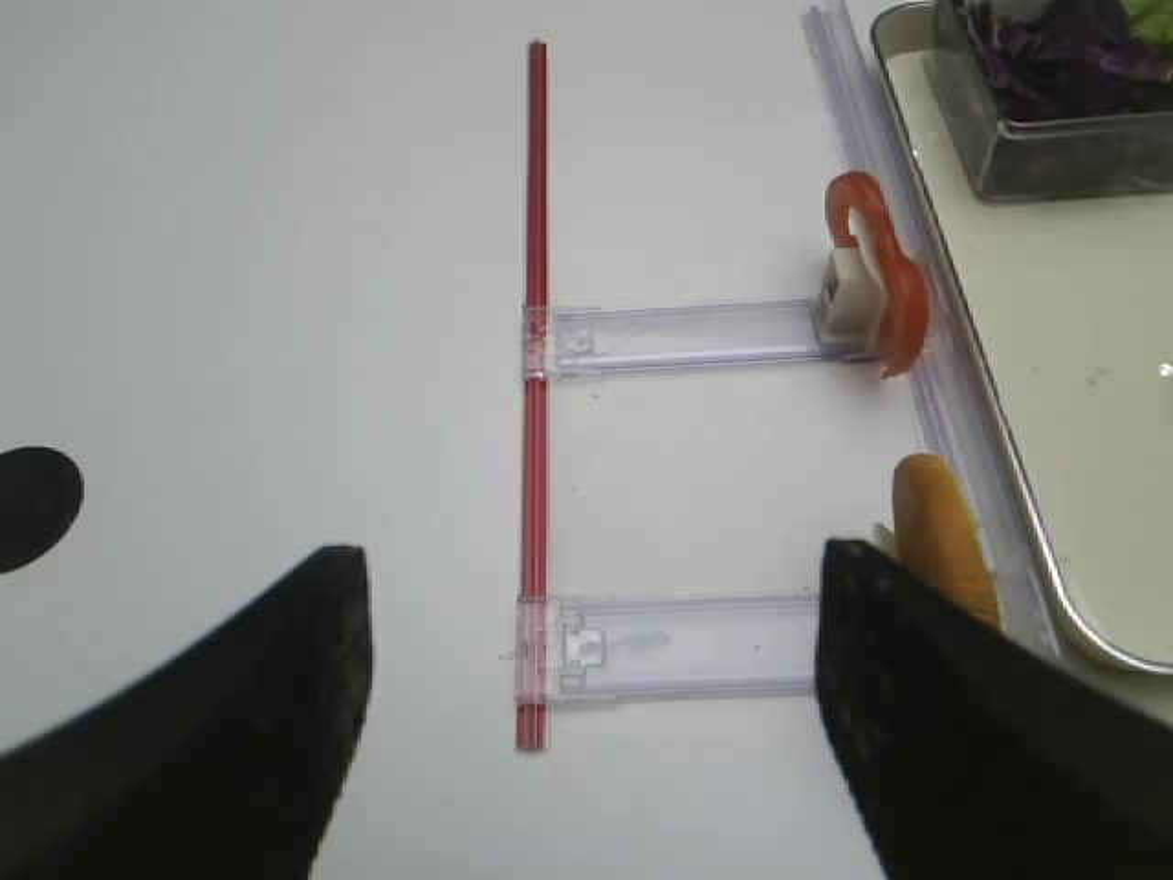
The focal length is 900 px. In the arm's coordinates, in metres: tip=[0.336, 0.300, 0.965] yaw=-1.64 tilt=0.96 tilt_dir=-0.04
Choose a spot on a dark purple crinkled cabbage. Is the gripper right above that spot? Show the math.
Dark purple crinkled cabbage: pixel (1073, 63)
Where the gripper would land: (609, 836)
Offset right in the picture ~ 0.233 m
Offset up in the picture ~ 0.335 m
Picture right, in the arm's axes = (cos(yaw), sin(yaw)) = (cos(-1.64), sin(-1.64)) = (-0.069, -0.998)
Picture up, in the arm's axes = (-sin(yaw), cos(yaw)) = (0.998, -0.069)
Move = offset right * picture right + offset up * picture up = 0.233 * (-0.069, -0.998) + 0.335 * (0.998, -0.069) = (0.318, -0.256) m
Target = tip + move = (0.336, 0.300) + (0.318, -0.256) = (0.654, 0.044) m
Length of the move = sqrt(0.318**2 + (-0.256)**2) = 0.408 m
Lined up (within 0.02 m)? 0.408 >= 0.02, so no
